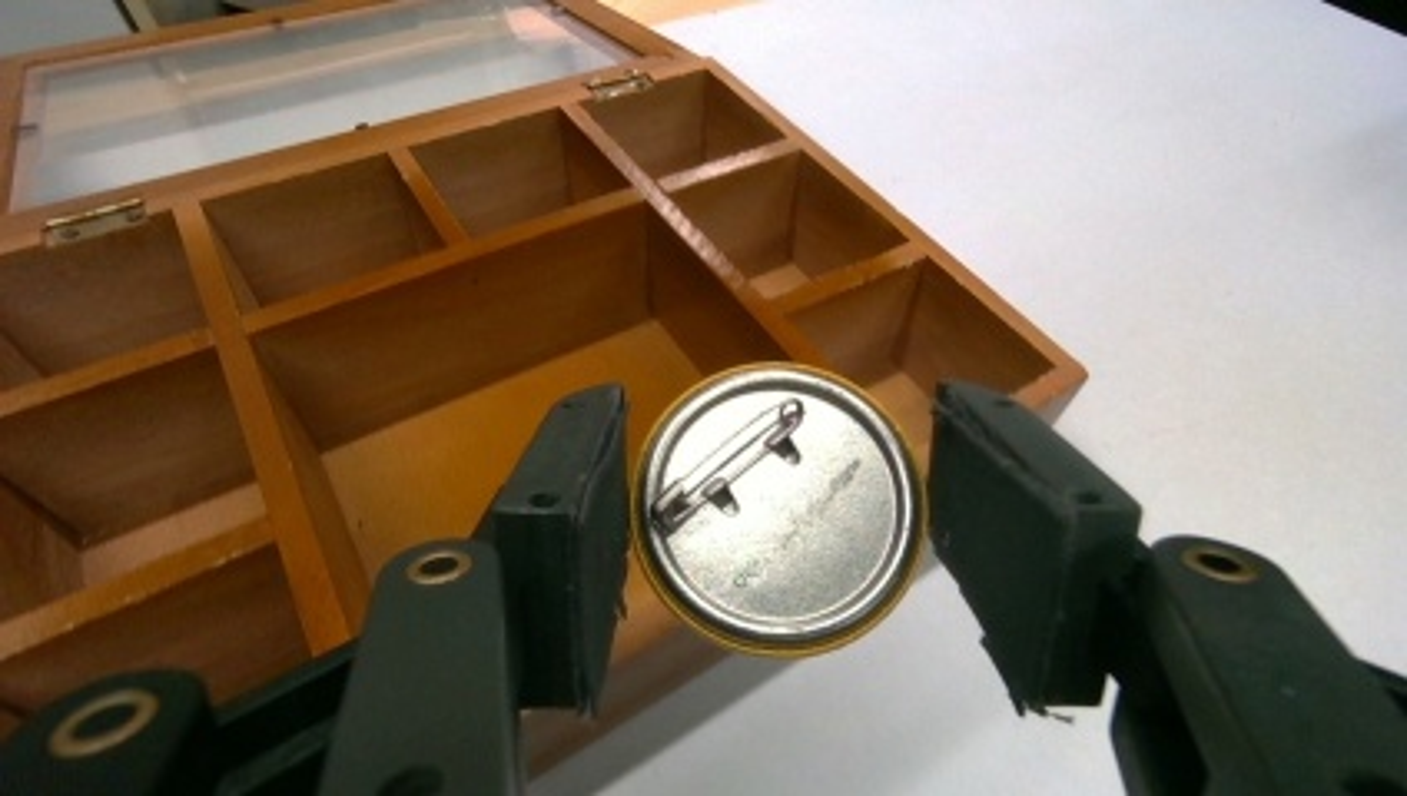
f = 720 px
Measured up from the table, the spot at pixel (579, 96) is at 0.051 meters.
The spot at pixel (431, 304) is 0.042 meters above the table.
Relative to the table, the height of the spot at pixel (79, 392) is 0.053 meters.
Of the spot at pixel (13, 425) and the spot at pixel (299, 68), the spot at pixel (13, 425) is higher.
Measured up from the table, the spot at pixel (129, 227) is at 0.050 meters.
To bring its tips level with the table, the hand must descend 0.104 meters.
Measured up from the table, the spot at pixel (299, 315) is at 0.053 meters.
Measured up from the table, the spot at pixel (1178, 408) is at 0.000 meters.
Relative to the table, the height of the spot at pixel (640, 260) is 0.030 meters.
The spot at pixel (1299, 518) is 0.000 meters above the table.
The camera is 0.197 meters above the table.
